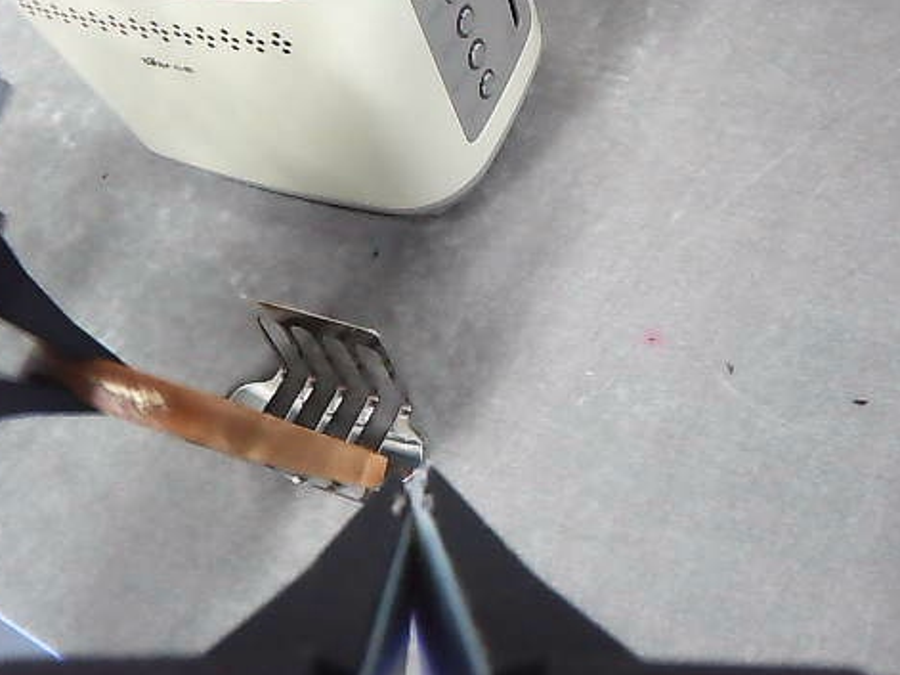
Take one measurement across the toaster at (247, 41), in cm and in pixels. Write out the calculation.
Real size ~ 25.2 cm
Opposite edges: (48, 41), (539, 41)
Apparent size = 539 - 48 = 491 px
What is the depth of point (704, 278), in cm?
40.8
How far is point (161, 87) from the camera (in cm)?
42.9
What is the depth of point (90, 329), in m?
0.508
